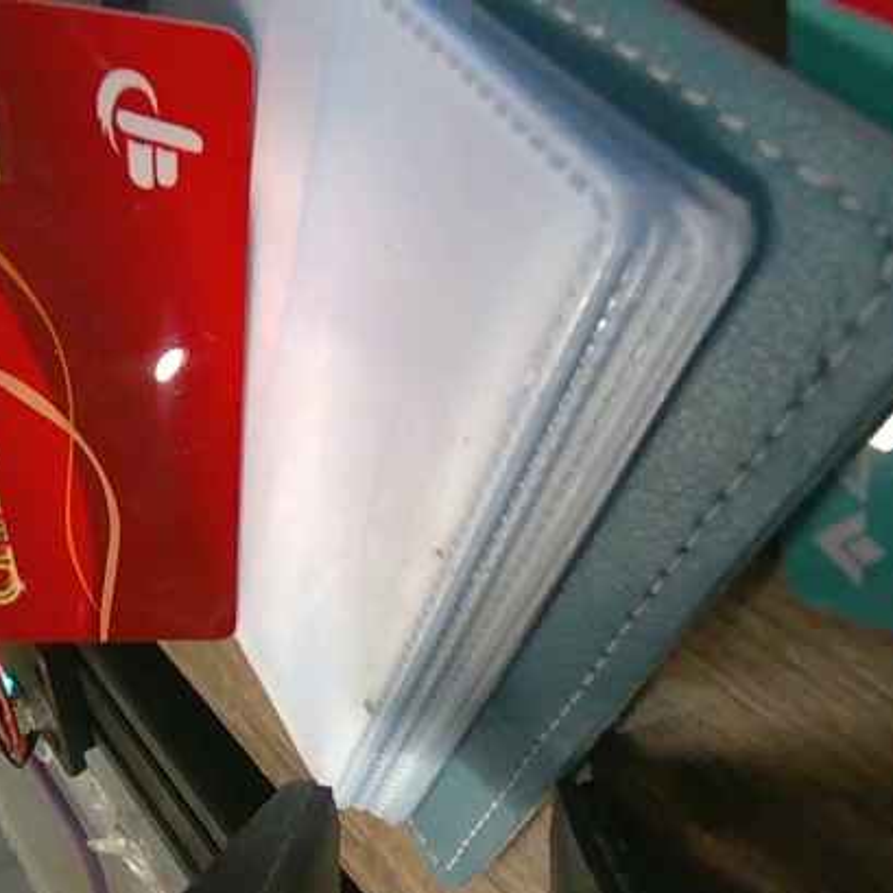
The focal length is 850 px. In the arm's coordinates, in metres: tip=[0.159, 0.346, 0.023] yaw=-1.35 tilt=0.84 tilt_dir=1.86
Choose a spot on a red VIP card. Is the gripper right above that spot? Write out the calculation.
Red VIP card: pixel (3, 184)
Going straight down, the gripper lands at: (483, 805)
Gap right in the picture ≈ -0.042 m
Gap up in the picture ≈ 0.067 m
Picture right, in the arm's axes = (cos(yaw), sin(yaw)) = (cos(-1.35), sin(-1.35)) = (0.219, -0.976)
Picture up, in the arm's axes = (-sin(yaw), cos(yaw)) = (0.976, 0.219)
Move = gap right × picture right + gap up × picture up = -0.042 × (0.219, -0.976) + 0.067 × (0.976, 0.219) = (0.056, 0.056) m
Goal = tip + move = (0.159, 0.346) + (0.056, 0.056) = (0.215, 0.402) m
Length of the move = √(0.056² + 0.056²) = 0.079 m
Lined up (within 0.02 m)? 0.079 ≥ 0.02, so no
